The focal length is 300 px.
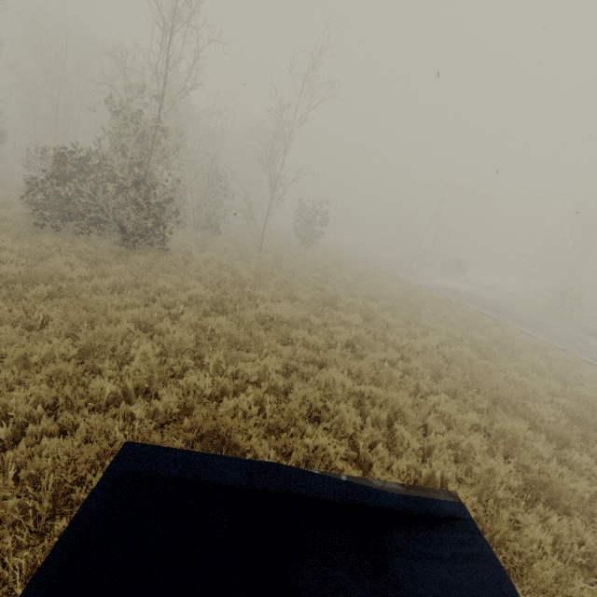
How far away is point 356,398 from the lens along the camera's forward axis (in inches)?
229

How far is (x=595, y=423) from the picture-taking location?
682 centimetres

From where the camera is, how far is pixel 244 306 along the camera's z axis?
9438mm

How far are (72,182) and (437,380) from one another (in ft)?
51.7

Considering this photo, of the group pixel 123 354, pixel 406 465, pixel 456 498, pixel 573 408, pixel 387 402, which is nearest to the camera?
pixel 456 498

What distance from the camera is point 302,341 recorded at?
25.3 feet

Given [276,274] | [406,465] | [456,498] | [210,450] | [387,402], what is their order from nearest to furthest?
1. [456,498]
2. [210,450]
3. [406,465]
4. [387,402]
5. [276,274]

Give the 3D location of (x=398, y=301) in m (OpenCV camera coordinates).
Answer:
(5.11, 0.17, 15.21)

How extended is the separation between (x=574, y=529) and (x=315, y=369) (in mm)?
4698

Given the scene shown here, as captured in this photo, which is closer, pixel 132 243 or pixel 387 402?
pixel 387 402

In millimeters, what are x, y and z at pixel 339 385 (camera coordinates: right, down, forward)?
(809, 1738, 5949)

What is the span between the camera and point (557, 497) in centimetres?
446

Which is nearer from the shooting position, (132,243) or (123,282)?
(123,282)

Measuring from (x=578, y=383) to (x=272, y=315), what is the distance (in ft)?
34.2

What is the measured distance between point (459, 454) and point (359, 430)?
1.72 m

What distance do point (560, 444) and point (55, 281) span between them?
1249 cm

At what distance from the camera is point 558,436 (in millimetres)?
6223

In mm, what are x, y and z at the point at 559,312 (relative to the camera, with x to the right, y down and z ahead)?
(20840, 1156, 23859)

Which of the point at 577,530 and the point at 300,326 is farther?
the point at 300,326

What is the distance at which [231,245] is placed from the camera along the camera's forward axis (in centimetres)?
1903

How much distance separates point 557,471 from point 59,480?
24.4 feet

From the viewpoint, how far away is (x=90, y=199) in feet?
41.3

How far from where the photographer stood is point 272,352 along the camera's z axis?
7281 mm
